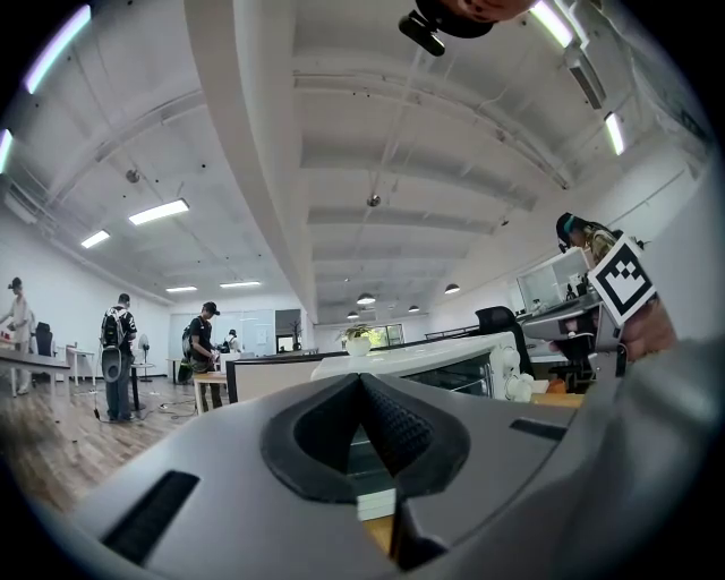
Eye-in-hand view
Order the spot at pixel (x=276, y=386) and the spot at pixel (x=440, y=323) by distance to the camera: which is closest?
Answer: spot at pixel (x=276, y=386)
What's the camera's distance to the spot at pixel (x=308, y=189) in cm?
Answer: 268
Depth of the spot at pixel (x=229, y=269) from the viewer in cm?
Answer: 423
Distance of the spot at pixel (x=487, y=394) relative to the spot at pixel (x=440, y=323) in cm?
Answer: 606
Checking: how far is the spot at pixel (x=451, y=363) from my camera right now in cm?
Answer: 26
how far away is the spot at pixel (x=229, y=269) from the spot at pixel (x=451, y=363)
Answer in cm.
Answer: 558
